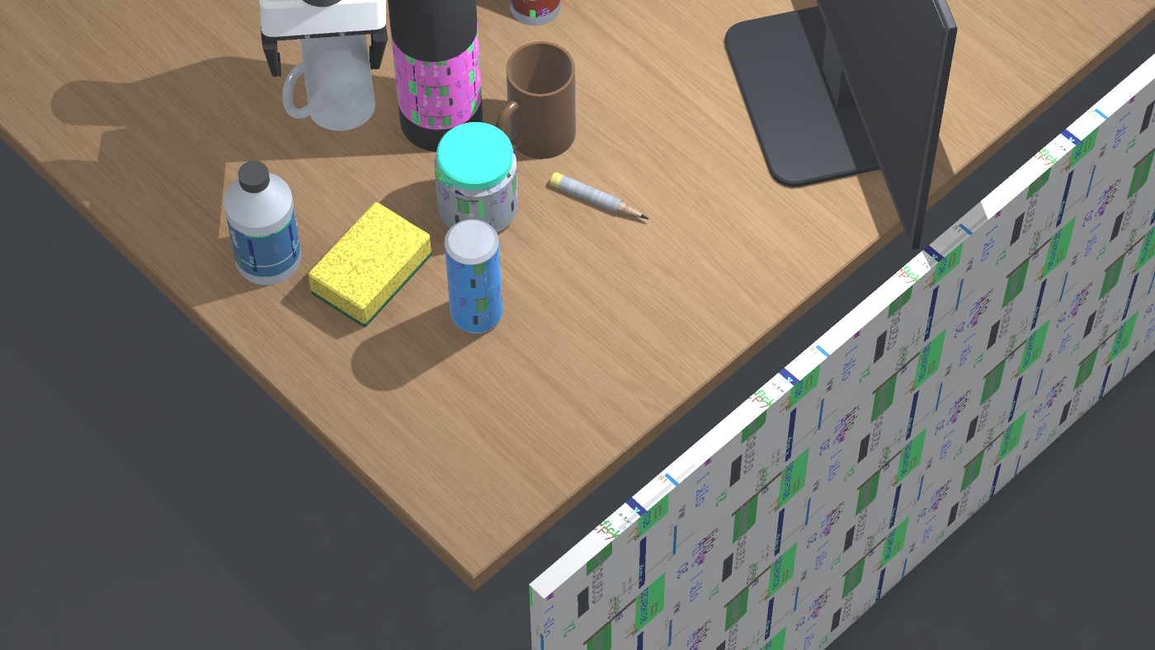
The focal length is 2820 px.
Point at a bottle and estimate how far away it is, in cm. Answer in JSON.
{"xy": [262, 225], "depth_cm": 278.8}
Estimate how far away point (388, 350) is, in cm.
283.4
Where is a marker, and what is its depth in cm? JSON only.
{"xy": [593, 195], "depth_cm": 291.6}
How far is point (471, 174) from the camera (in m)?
2.83
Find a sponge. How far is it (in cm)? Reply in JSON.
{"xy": [370, 264], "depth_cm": 284.5}
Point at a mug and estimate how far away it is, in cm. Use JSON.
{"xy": [333, 82], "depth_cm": 273.6}
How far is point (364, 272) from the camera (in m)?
2.84
